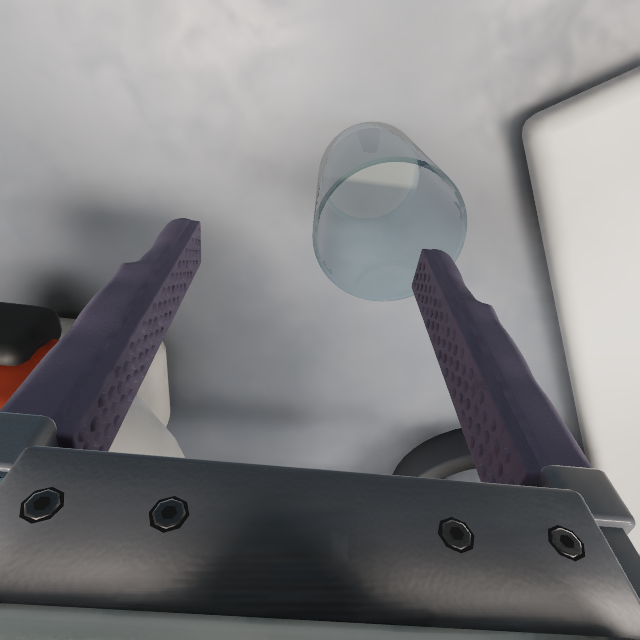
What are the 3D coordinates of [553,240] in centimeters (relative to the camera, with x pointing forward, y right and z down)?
(26.6, 14.0, -4.8)

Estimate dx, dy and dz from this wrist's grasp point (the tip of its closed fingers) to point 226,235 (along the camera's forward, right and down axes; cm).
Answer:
(11.9, -5.7, -3.0)

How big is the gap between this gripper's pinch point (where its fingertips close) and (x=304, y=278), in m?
0.137

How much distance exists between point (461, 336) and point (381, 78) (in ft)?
0.581

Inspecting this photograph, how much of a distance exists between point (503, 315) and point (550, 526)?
0.282 meters

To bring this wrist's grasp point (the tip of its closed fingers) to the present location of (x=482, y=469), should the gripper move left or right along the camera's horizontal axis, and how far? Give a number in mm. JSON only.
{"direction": "right", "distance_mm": 39}

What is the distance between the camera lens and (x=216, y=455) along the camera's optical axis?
407 millimetres

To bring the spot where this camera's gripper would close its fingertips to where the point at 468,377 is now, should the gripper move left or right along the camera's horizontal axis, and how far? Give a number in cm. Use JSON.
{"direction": "right", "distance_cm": 4.0}

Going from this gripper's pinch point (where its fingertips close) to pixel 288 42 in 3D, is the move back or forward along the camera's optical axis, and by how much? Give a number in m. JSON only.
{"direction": "forward", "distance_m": 0.060}

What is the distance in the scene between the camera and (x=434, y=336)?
140 millimetres

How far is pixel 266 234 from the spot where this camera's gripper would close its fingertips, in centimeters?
12.7

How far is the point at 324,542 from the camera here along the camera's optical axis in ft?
0.179

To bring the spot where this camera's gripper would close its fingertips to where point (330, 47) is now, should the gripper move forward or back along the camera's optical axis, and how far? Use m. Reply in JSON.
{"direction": "forward", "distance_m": 0.061}

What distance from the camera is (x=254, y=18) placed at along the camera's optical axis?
0.221 metres

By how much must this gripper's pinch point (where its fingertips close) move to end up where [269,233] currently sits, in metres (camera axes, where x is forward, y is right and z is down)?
(0.118, -0.029, -0.031)

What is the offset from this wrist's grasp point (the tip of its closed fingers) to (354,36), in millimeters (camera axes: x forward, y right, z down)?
(59, 21, -120)

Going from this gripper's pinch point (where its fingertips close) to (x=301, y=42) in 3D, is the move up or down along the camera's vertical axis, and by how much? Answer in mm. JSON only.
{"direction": "up", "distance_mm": 118}

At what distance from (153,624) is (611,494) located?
7.6 cm

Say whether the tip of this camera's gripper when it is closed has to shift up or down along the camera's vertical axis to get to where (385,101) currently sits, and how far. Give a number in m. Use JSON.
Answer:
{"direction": "up", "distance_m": 0.095}

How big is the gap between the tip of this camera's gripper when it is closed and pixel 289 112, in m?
0.120
